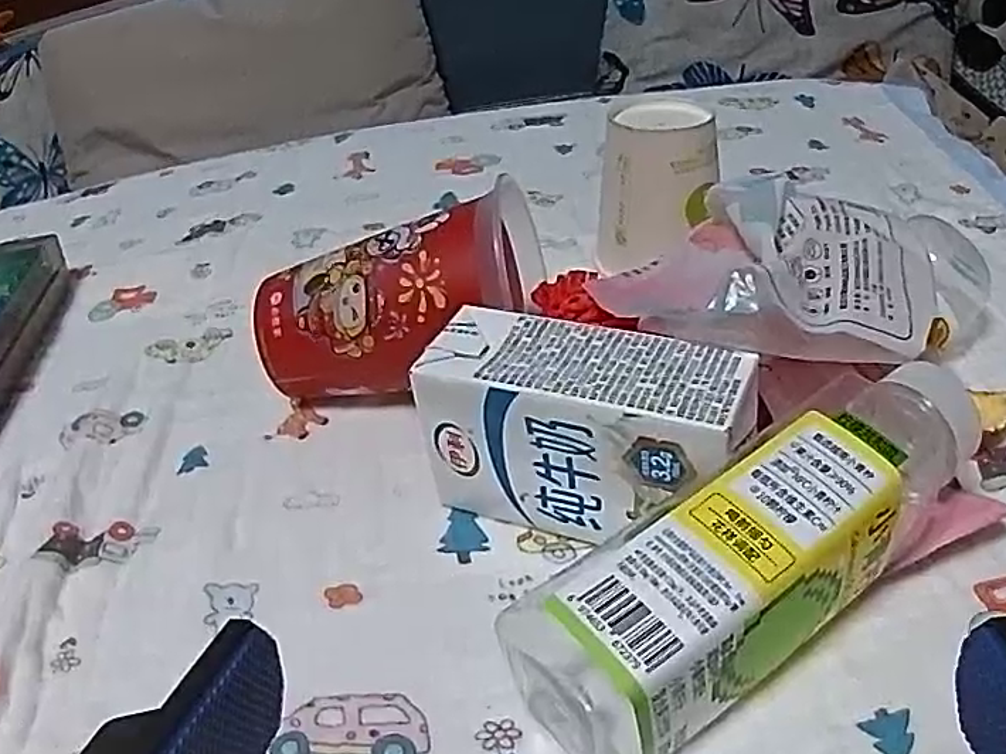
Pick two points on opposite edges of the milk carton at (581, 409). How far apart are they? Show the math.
Real span ≈ 7.2 cm
Endpoints: (561, 534), (595, 326)
Span in pixels = √((595 - 561)² + (534 - 326)²) = 211 px
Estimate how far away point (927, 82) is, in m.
1.229
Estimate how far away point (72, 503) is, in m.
0.322
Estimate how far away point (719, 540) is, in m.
0.219
